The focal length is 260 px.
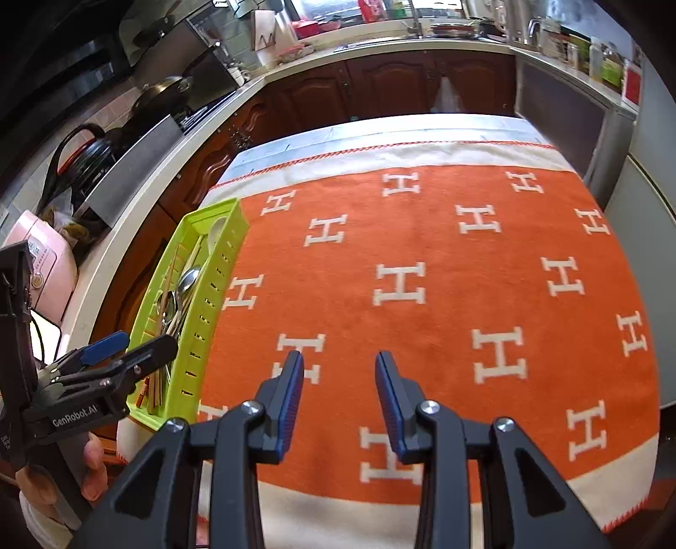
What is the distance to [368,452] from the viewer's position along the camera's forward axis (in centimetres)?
16.7

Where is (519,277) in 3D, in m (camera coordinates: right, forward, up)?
(0.170, 0.201, 0.013)

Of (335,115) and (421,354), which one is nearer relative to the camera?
(421,354)

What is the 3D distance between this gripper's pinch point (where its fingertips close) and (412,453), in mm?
69

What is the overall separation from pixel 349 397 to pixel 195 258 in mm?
301

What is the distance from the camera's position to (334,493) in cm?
15.4

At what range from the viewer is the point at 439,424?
6.8cm

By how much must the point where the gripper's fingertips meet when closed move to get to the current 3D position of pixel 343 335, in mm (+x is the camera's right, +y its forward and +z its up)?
(3, 95, -2)

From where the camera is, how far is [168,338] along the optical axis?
0.465ft

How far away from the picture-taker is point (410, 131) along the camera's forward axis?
0.383 m

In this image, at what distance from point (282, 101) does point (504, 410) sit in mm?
1263

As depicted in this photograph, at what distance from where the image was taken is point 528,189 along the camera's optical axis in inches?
9.74

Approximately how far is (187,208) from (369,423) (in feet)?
1.981

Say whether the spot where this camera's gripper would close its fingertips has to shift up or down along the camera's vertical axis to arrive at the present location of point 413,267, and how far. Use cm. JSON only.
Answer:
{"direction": "up", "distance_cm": 5.9}

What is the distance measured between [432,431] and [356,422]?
0.428 ft

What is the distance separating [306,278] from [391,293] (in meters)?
0.091

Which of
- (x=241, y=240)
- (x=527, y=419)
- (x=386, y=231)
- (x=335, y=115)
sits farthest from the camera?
(x=335, y=115)

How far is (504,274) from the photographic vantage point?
20.7cm

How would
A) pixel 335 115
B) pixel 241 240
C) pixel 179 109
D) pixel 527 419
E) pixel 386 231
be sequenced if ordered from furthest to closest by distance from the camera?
1. pixel 335 115
2. pixel 179 109
3. pixel 241 240
4. pixel 386 231
5. pixel 527 419

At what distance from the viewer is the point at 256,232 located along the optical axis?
0.333 meters

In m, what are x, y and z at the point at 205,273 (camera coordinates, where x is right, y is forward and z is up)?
(-0.144, 0.252, 0.020)

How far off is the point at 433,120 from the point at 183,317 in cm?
52.7

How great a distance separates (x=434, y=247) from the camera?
0.244 metres

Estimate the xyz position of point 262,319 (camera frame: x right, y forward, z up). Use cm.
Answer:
(-7.9, 25.8, -2.9)

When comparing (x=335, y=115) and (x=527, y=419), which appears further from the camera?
(x=335, y=115)

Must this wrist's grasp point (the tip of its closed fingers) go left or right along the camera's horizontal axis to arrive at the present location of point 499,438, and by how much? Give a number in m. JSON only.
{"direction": "right", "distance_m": 0.048}
